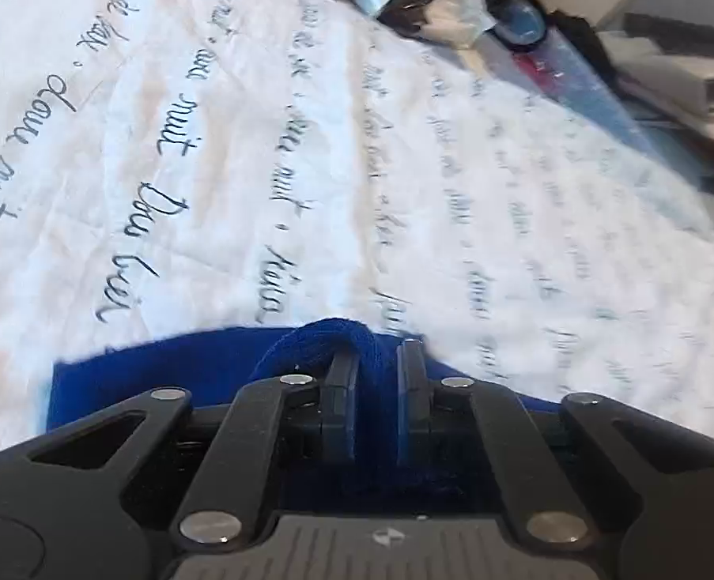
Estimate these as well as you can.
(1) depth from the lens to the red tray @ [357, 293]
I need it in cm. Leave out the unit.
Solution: not in view
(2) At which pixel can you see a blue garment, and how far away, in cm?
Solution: [172, 372], 19.8 centimeters
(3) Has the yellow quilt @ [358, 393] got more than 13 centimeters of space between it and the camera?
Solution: no yellow quilt in view
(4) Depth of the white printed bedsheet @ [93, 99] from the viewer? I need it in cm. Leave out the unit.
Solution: 25.1
